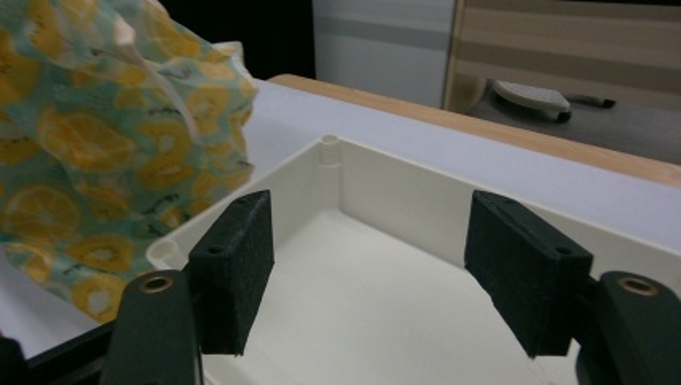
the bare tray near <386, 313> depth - 26.9 centimetres.
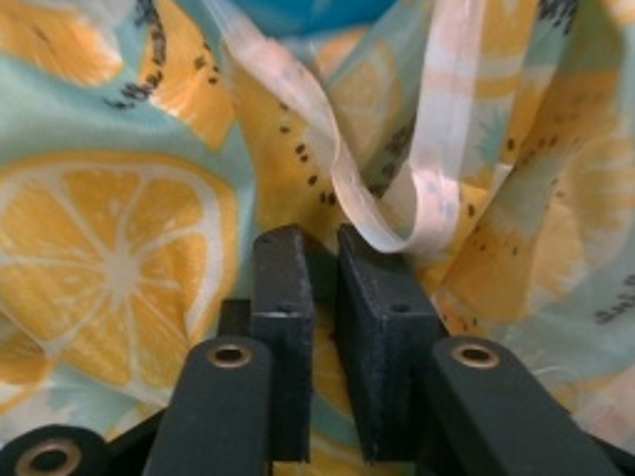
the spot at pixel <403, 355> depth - 7.9 centimetres.
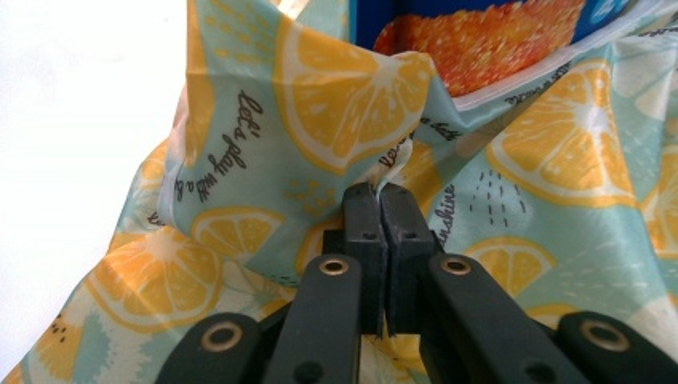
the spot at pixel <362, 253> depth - 7.8 centimetres.
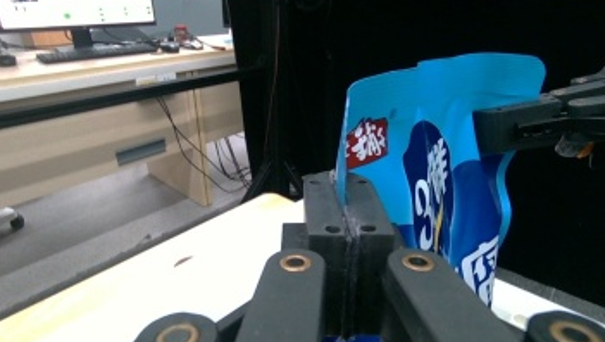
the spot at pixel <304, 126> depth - 164.0 centimetres.
